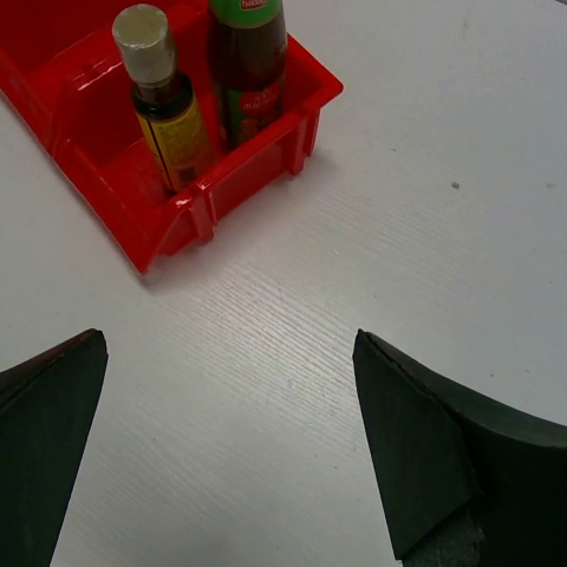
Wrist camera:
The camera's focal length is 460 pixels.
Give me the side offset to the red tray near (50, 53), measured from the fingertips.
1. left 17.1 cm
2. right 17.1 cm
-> 1
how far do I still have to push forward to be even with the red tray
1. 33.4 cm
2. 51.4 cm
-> 1
